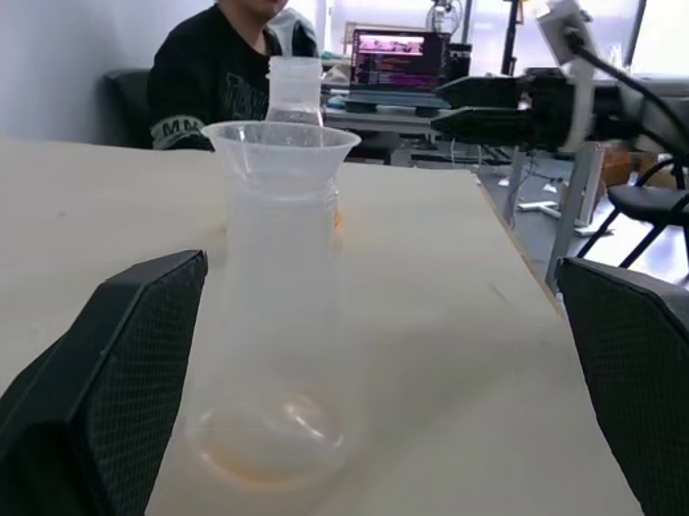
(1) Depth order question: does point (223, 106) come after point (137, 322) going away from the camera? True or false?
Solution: True.
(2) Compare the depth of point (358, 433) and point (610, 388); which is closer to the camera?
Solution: Point (610, 388).
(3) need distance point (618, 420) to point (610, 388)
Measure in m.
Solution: Approx. 0.005m.
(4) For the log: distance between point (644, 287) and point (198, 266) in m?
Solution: Approx. 0.076m.
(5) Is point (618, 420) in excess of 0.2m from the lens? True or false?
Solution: False.
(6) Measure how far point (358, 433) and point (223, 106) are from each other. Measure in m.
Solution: Approx. 0.903m.
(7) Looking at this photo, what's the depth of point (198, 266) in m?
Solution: Approx. 0.099m.
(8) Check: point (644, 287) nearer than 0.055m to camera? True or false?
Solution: False.
